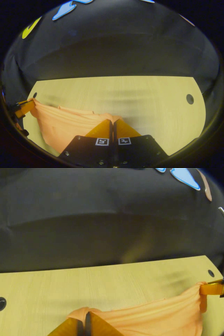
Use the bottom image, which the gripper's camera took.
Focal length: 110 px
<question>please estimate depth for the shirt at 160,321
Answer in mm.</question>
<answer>205 mm.</answer>
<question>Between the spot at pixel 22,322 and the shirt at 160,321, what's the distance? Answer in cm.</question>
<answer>34 cm.</answer>
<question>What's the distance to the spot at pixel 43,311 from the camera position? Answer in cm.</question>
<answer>20 cm.</answer>
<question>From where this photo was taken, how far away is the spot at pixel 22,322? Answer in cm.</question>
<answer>15 cm.</answer>
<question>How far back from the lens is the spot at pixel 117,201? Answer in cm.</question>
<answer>28 cm.</answer>
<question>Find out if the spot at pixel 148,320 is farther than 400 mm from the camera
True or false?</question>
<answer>False.</answer>
